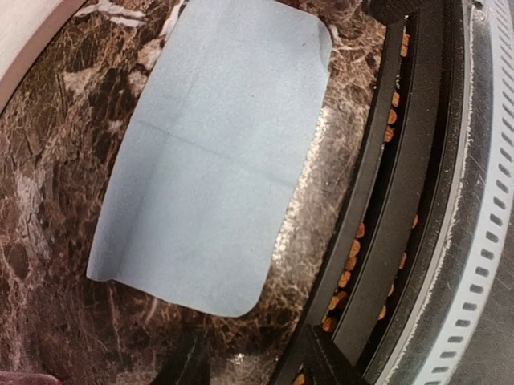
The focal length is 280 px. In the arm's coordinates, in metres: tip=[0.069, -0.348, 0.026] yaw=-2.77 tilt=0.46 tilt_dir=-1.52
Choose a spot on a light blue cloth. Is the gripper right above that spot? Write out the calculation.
Light blue cloth: pixel (220, 131)
Spot straight below the gripper: (251, 324)
Error right in the picture ~ -0.011 m
Error up in the picture ~ 0.078 m
Picture right, in the arm's axes = (cos(yaw), sin(yaw)) = (cos(-2.77), sin(-2.77)) = (-0.932, -0.363)
Picture up, in the arm's axes = (-sin(yaw), cos(yaw)) = (0.363, -0.932)
Move = error right * picture right + error up * picture up = -0.011 * (-0.932, -0.363) + 0.078 * (0.363, -0.932) = (0.039, -0.069) m
New position = tip + move = (0.069, -0.348) + (0.039, -0.069) = (0.108, -0.417) m
Distance to move = sqrt(0.039**2 + (-0.069)**2) = 0.079 m
Lined up (within 0.02 m)? 0.079 >= 0.02, so no
